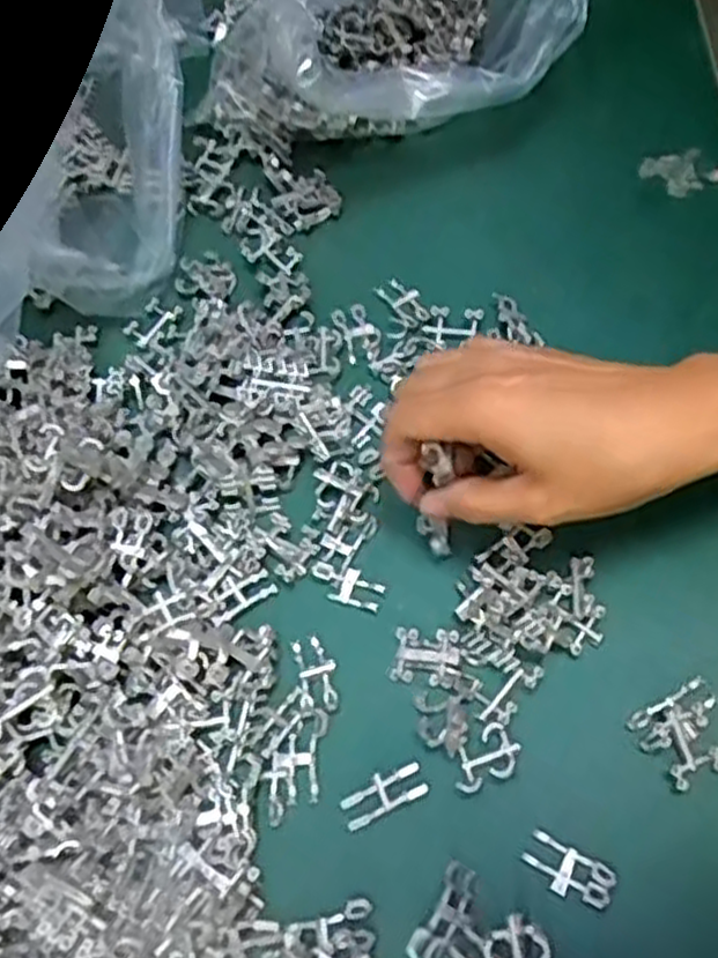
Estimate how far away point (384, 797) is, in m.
0.335
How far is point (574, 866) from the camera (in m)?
0.316
